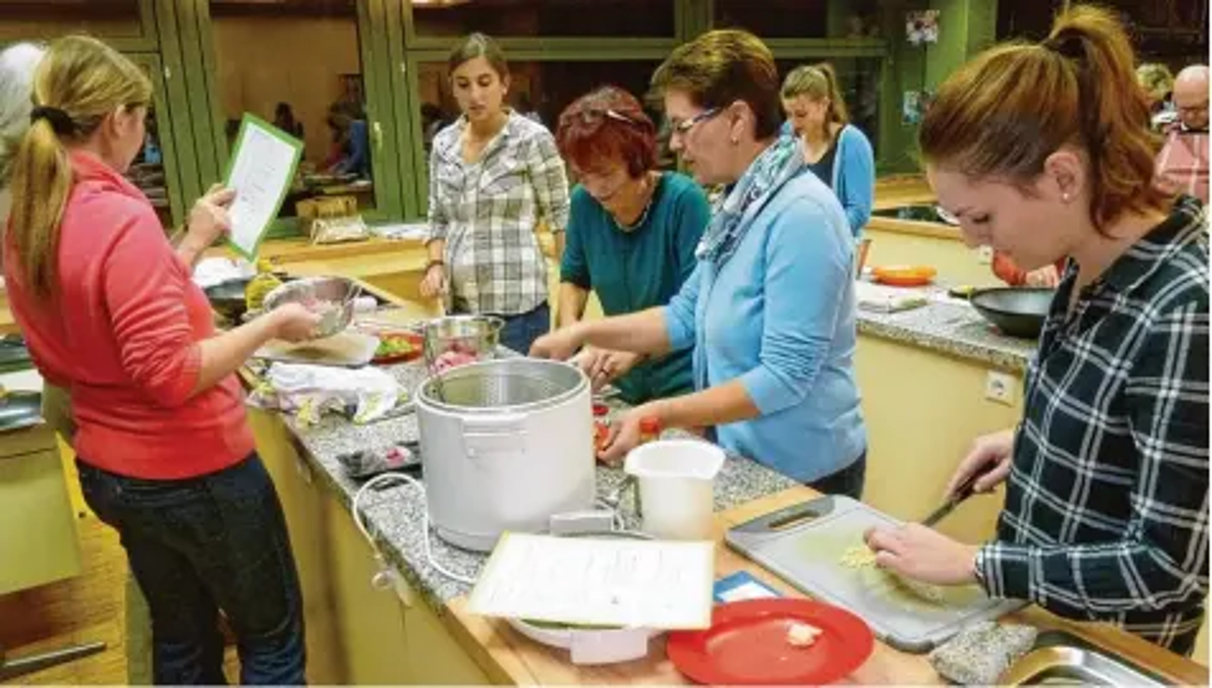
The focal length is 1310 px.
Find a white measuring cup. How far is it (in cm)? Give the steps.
Position in the image: (676, 487)
Edges: (670, 442), (681, 538)
Apparent span = √((681 − 670)² + (538 − 442)²) = 97 px
Actual span ≈ 12.9 cm
Depth = focal length × actual span / apparent span = 1310 × 12.9 / 97 = 174.2 cm
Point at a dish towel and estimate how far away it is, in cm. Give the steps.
Position in the image: (327, 391)
Edges: (255, 391), (403, 393)
Apparent span = √((403 − 255)² + (393 − 391)²) = 148 px
Actual span ≈ 27.9 cm
Depth = focal length × actual span / apparent span = 1310 × 27.9 / 148 = 247.0 cm
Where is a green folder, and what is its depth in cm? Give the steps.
Position in the image: (271, 184)
Edges: (250, 258), (268, 123)
Apparent span = √((268 − 250)² + (258 − 123)²) = 136 px
Actual span ≈ 27.6 cm
Depth = focal length × actual span / apparent span = 1310 × 27.6 / 136 = 265.9 cm
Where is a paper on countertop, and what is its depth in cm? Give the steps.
Position in the image: (597, 582)
Edges: (479, 579), (711, 584)
Apparent span = √((711 − 479)² + (584 − 579)²) = 232 px
Actual span ≈ 28.1 cm
Depth = focal length × actual span / apparent span = 1310 × 28.1 / 232 = 158.7 cm
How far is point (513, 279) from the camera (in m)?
3.489
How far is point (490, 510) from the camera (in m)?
1.705
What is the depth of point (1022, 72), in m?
1.460
